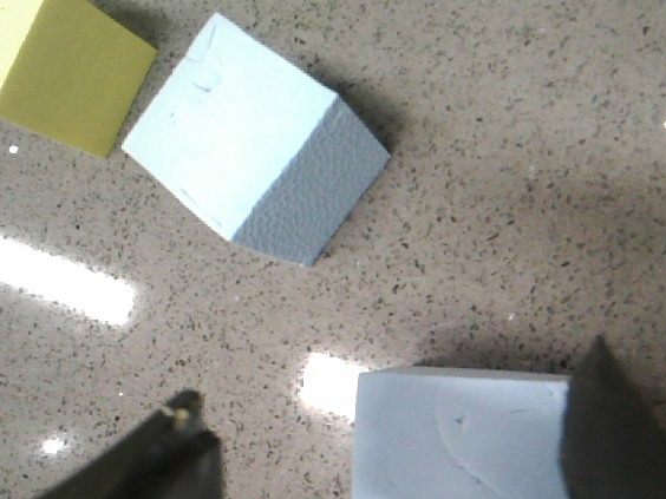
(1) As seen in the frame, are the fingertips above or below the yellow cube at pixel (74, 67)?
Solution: below
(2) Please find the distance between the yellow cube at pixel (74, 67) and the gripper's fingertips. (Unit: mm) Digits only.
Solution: 224
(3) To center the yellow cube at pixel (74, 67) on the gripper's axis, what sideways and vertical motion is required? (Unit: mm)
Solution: left: 133 / up: 64
